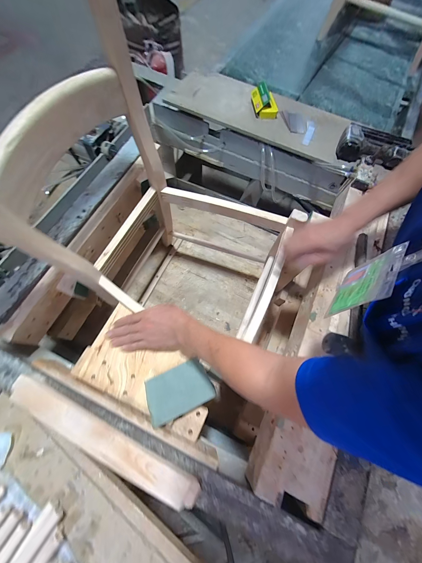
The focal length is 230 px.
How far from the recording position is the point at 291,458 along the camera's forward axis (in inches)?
16.79

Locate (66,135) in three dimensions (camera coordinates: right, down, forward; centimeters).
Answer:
(-26.3, -26.5, 41.1)

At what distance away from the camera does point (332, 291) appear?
0.551 m

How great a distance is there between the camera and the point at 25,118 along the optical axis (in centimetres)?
35.4

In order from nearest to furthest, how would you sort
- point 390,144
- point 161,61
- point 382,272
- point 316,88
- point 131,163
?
1. point 382,272
2. point 131,163
3. point 390,144
4. point 316,88
5. point 161,61

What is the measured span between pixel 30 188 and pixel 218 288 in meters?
0.729

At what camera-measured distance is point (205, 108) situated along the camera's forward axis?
0.799 metres

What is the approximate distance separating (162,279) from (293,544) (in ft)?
2.786

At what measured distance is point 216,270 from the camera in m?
1.039

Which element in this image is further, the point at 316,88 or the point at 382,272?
the point at 316,88

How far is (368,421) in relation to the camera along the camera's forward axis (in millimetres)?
194

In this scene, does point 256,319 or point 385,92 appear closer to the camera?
point 256,319

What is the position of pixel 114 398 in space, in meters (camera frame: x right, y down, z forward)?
(-0.207, 0.249, 0.482)

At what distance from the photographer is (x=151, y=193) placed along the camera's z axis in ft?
2.167

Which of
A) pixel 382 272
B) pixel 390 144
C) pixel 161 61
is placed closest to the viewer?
pixel 382 272

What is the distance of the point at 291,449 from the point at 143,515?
0.319 meters

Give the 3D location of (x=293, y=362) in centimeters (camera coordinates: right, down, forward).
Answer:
(11.3, 11.1, 30.9)

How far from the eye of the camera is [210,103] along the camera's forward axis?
80.7 centimetres

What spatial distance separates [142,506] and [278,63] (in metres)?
1.613

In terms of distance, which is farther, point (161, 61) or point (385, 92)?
point (161, 61)

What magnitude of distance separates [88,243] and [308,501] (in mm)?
736

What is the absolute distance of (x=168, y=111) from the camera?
0.847 meters

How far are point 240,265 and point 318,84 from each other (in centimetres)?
88.0
